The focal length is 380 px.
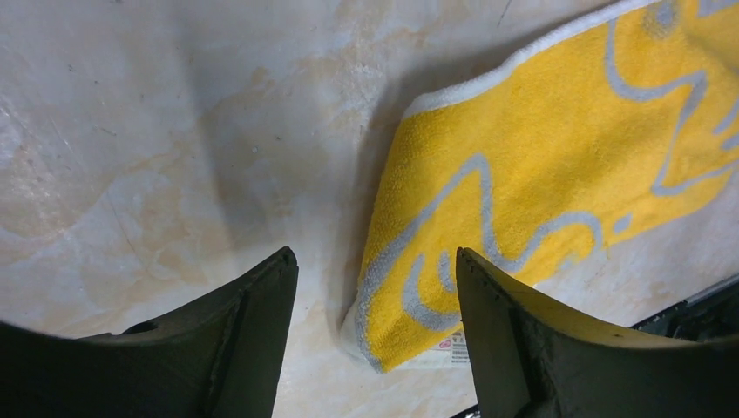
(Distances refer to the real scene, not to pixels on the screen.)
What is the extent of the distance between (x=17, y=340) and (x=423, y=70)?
0.146 metres

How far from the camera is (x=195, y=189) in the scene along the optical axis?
13.7 cm

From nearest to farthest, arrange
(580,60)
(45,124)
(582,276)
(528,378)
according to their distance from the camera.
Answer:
(528,378) → (45,124) → (580,60) → (582,276)

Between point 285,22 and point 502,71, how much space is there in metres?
0.085

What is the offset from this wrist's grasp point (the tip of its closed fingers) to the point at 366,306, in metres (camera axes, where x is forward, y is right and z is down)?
(0.023, -0.004, 0.025)

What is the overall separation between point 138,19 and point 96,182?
54mm

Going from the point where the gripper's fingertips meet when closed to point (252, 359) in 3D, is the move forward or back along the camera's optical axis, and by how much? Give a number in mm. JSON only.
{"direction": "back", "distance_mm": 54}

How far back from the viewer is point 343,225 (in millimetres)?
171

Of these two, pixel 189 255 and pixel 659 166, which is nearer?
pixel 189 255

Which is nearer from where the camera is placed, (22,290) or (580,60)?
(22,290)

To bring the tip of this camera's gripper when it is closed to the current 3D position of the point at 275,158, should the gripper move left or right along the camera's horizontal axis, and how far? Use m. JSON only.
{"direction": "left", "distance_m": 0.038}

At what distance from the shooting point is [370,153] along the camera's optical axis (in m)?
0.160

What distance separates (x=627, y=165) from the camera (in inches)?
8.52

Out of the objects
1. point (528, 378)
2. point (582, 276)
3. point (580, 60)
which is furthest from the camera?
point (582, 276)

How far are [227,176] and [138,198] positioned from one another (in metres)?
0.030

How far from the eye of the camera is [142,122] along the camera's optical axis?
120 mm

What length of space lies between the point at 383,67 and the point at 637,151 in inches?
6.49

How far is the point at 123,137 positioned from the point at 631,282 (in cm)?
36.8

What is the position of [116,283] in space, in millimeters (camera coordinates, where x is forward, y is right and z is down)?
(140, -98, 28)

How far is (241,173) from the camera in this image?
14.1 cm

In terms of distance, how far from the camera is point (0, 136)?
0.353 ft

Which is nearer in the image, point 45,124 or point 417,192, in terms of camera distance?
point 45,124

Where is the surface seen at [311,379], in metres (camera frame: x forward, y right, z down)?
(0.208, -0.036, 0.095)

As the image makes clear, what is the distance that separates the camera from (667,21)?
193 mm

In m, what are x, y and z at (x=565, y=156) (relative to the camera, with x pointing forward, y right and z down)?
(0.202, 0.102, -0.028)

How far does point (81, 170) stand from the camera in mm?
119

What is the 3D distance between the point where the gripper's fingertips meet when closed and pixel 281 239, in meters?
0.042
